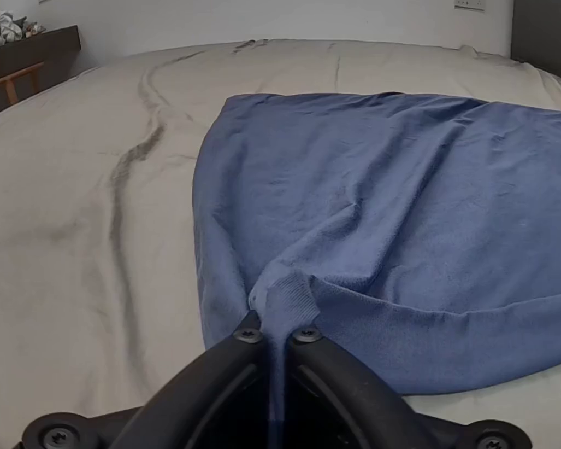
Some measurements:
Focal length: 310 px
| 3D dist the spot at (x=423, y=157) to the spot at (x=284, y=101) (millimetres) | 244 |
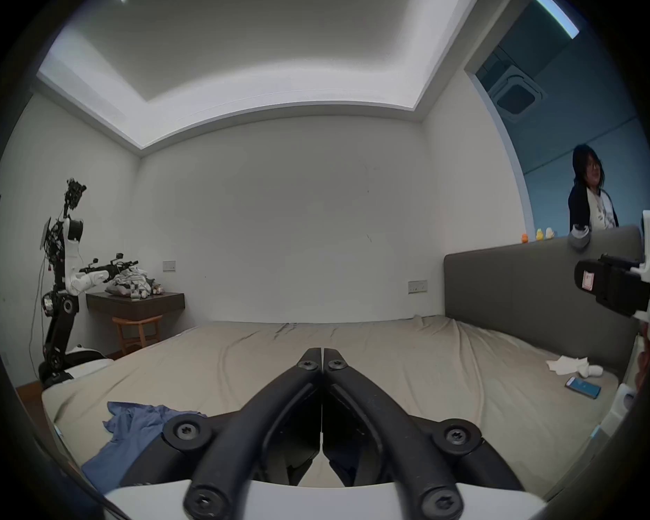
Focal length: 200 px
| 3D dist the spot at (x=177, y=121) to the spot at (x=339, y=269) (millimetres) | 2290 |
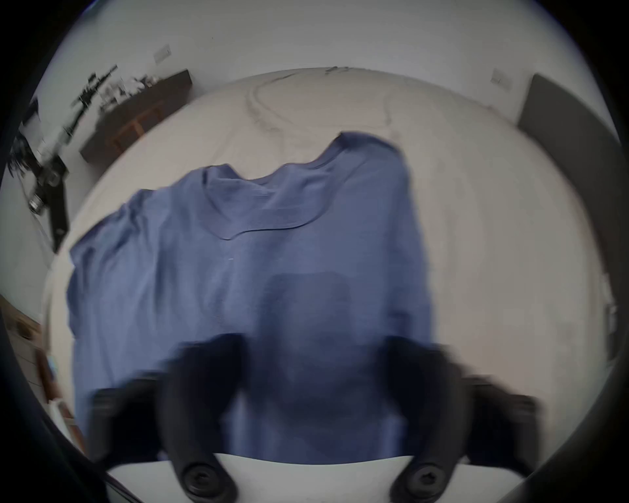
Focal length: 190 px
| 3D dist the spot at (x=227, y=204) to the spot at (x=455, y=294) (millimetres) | 224 |
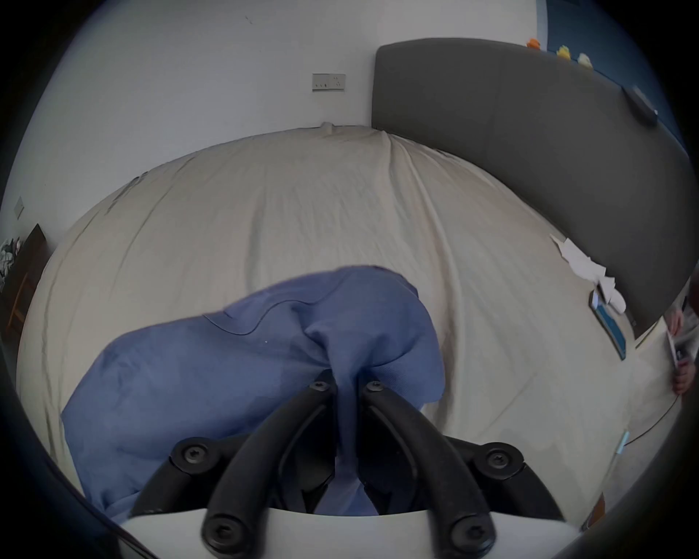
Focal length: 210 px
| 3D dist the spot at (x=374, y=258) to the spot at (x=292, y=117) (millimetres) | 1006 |
